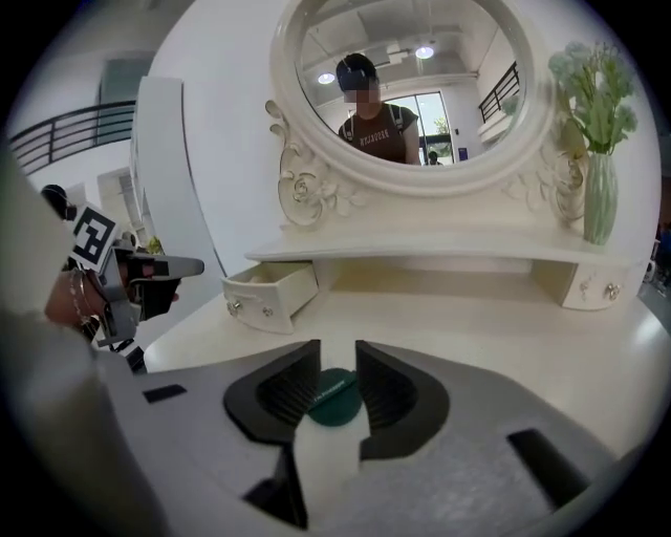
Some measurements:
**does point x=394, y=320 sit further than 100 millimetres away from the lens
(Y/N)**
Y.

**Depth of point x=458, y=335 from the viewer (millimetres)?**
142 millimetres.

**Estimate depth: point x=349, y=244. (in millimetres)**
220 millimetres.

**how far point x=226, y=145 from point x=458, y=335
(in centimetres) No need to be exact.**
76 centimetres.

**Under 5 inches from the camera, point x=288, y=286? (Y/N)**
N.

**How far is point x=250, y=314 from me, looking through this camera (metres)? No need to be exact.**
0.21 metres.

